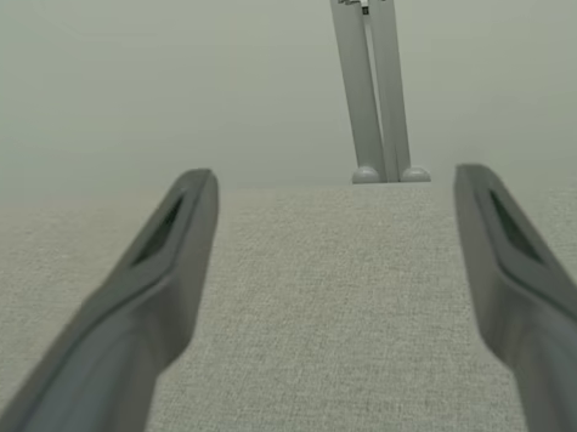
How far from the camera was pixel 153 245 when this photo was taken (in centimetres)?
9.5

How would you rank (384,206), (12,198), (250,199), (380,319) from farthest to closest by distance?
(12,198)
(250,199)
(384,206)
(380,319)

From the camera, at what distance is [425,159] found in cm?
78.6

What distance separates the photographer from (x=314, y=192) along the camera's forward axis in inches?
20.35

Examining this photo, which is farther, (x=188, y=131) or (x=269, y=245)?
(x=188, y=131)

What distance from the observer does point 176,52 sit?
0.82 m

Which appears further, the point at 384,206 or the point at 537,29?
the point at 537,29

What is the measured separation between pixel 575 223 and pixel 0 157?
90.2 centimetres

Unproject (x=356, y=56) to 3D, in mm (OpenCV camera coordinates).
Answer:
(88, -204, 750)

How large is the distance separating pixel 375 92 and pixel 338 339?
0.49m

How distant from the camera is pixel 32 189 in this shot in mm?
1014

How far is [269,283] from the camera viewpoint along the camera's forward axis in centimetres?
39.3

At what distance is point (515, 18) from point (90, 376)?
700 mm

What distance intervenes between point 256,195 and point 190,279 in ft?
1.42

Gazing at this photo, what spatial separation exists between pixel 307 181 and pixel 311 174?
1.4 cm

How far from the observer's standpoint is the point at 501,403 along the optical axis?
281mm

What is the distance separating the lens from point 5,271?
1.568ft

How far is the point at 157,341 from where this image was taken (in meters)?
0.09

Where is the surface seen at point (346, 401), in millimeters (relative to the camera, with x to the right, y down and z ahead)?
(29, 88, 300)

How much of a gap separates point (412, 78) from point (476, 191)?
670mm

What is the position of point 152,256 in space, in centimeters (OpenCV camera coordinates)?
(-2.0, 0.6, 9.2)

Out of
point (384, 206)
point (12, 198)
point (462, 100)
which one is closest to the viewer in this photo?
point (384, 206)

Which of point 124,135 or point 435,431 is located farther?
point 124,135
